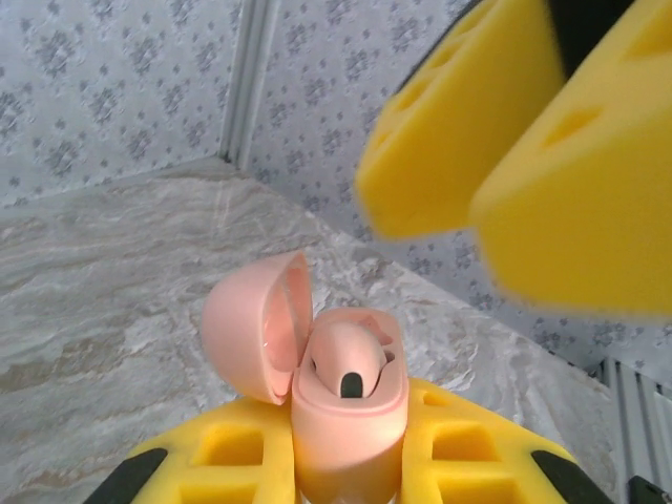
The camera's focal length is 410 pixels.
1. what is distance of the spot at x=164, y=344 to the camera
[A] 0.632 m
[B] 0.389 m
[B]
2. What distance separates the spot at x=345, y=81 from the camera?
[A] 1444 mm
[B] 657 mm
[B]
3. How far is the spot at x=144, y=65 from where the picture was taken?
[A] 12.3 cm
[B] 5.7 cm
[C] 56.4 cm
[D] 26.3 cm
[C]
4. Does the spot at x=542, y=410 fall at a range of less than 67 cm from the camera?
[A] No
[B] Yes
[B]
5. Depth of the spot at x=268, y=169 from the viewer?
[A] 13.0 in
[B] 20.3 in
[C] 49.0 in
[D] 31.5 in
[D]
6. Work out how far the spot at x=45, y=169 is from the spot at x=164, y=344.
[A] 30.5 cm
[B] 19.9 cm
[A]
